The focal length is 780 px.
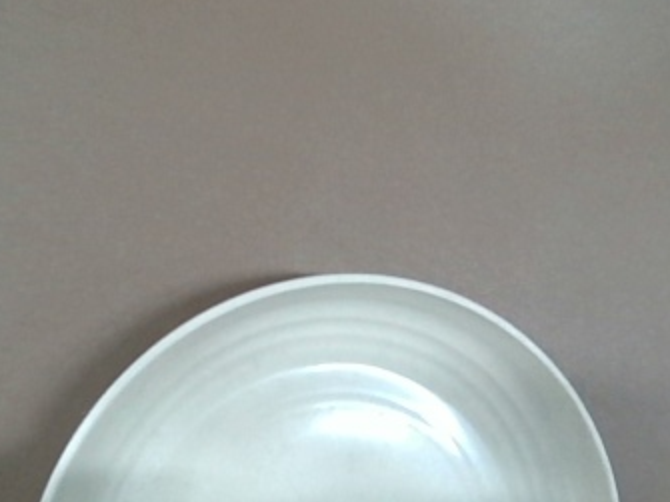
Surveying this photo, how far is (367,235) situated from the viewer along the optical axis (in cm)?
27.1

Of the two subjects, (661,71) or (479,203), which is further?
(661,71)

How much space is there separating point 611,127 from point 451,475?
5.82 inches

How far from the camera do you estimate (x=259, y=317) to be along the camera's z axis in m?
0.238

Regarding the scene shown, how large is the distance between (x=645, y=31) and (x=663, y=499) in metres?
0.185

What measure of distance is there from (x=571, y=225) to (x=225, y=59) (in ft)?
0.460

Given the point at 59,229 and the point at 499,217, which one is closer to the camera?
the point at 59,229

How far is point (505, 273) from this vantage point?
0.285m

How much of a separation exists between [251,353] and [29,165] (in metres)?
0.089

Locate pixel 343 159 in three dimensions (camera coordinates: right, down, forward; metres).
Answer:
(0.003, -0.031, 0.271)

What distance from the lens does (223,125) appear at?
0.854 ft

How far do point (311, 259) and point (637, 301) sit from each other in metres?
0.132

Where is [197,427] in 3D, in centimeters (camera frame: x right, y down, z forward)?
(-4.3, 5.5, 23.8)

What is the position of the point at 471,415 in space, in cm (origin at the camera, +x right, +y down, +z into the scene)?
(4.7, 5.6, 26.2)

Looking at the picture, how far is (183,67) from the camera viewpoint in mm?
259

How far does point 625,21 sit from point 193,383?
0.217m

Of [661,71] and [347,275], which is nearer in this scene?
[347,275]

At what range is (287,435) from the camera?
0.248m

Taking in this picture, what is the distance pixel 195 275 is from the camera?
0.831 ft

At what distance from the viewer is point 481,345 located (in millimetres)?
256

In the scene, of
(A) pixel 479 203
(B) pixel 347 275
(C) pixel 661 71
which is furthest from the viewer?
(C) pixel 661 71

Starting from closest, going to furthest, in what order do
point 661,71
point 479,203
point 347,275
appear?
point 347,275
point 479,203
point 661,71

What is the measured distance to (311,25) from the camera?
0.272 m
